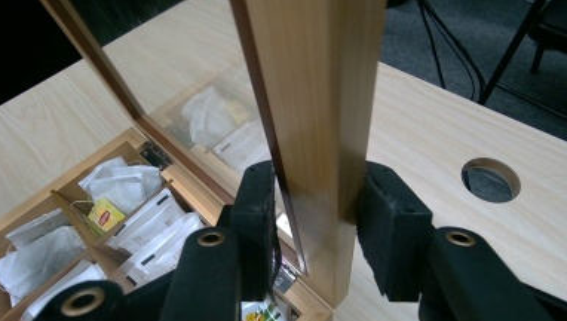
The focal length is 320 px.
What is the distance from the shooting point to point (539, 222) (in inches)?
10.54

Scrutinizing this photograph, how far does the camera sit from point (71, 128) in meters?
0.41

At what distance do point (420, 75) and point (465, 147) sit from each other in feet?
3.57

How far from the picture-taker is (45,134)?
0.41 metres

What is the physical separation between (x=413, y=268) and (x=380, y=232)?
11mm

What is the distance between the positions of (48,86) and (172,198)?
1.211ft

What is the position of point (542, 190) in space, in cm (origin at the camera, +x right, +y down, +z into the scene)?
(23.2, 2.7, 28.4)

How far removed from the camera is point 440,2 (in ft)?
5.12

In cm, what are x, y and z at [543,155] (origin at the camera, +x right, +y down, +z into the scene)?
(25.1, -0.5, 30.5)

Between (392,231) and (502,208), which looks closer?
(392,231)

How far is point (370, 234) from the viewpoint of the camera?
88mm

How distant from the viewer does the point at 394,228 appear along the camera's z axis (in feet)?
0.24

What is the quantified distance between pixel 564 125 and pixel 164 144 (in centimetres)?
128.5

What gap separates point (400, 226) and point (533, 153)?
12.59 inches

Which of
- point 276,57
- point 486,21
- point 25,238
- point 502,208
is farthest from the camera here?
point 486,21

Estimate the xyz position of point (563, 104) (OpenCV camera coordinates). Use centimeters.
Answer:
(96.7, -19.2, 109.7)

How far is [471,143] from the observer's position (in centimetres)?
32.3

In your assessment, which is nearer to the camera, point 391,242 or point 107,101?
point 391,242

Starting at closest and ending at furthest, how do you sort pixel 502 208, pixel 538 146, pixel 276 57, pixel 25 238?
1. pixel 276 57
2. pixel 25 238
3. pixel 502 208
4. pixel 538 146

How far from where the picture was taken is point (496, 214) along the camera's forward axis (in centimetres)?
27.6

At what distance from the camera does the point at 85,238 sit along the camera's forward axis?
22.5 centimetres

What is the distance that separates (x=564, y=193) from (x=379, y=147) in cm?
16.4
